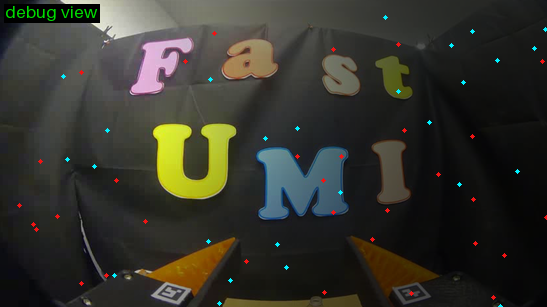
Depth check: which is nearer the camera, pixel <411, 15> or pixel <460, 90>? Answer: pixel <460, 90>
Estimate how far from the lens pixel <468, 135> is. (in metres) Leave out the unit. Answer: 0.645
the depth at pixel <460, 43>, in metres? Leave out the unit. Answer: 0.561
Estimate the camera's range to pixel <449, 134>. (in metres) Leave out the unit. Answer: 0.731
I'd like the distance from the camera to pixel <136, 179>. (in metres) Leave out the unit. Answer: 0.713
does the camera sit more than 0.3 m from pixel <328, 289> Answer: yep
